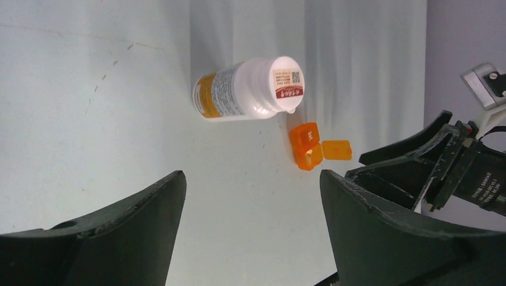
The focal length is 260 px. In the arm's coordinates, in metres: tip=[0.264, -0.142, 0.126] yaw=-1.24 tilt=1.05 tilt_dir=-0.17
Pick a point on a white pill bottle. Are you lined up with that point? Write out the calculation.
White pill bottle: at (253, 89)
Going straight down, the gripper lands at: (171, 162)
Error right in the picture ≈ 0.025 m
Error up in the picture ≈ 0.058 m
Picture right, in the arm's axes = (cos(yaw), sin(yaw)) = (cos(-1.24), sin(-1.24)) = (0.325, -0.946)
Picture up, in the arm's axes = (-sin(yaw), cos(yaw)) = (0.946, 0.325)
Move = error right × picture right + error up × picture up = 0.025 × (0.325, -0.946) + 0.058 × (0.946, 0.325) = (0.063, -0.005) m
Goal = tip + move = (0.264, -0.142) + (0.063, -0.005) = (0.327, -0.147) m
Distance to move = √(0.063² + (-0.005)²) = 0.063 m
Lined up (within 0.02 m)? 0.063 ≥ 0.02, so no
